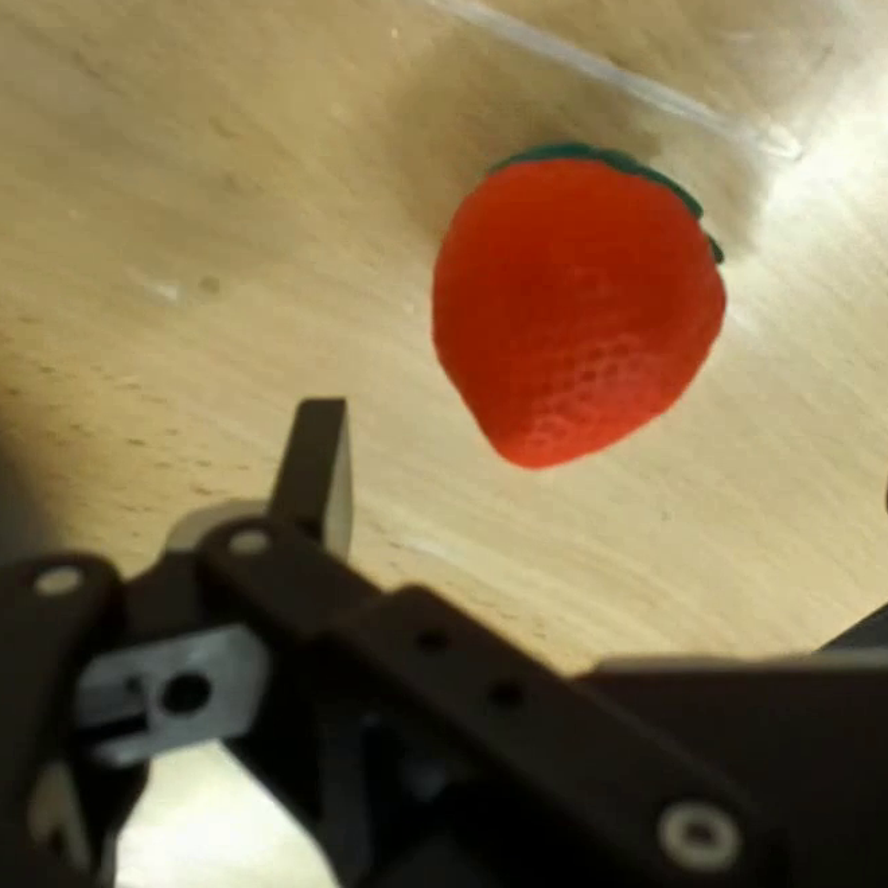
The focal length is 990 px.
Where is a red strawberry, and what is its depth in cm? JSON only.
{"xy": [577, 287], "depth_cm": 14.2}
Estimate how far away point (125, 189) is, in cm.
17.4
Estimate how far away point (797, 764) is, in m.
0.081
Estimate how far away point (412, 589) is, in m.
0.095
